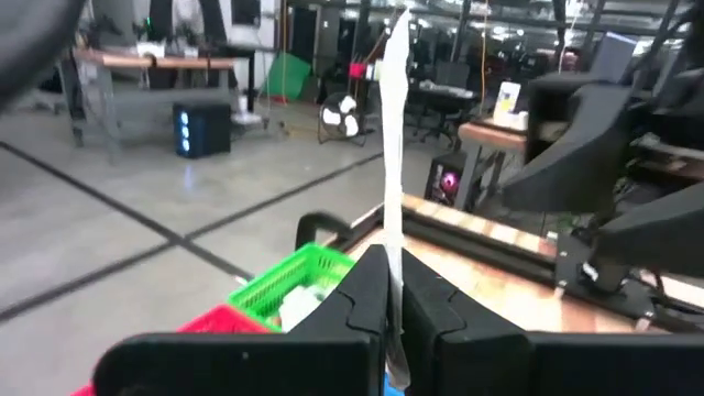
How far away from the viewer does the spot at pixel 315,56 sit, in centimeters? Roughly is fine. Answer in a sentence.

Looking through the camera, the spot at pixel 315,56 is about 504 cm away.

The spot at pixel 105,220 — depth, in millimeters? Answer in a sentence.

Looking through the camera, the spot at pixel 105,220 is about 2105 mm away.

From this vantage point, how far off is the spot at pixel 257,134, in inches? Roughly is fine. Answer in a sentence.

The z-distance from the camera to the spot at pixel 257,134 is 169 in.

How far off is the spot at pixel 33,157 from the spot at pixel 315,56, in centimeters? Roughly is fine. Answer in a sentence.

The real-world distance between the spot at pixel 315,56 and the spot at pixel 33,157 is approximately 345 cm.

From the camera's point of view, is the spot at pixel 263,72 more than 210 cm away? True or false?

True.

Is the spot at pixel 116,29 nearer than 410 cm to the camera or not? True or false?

True.

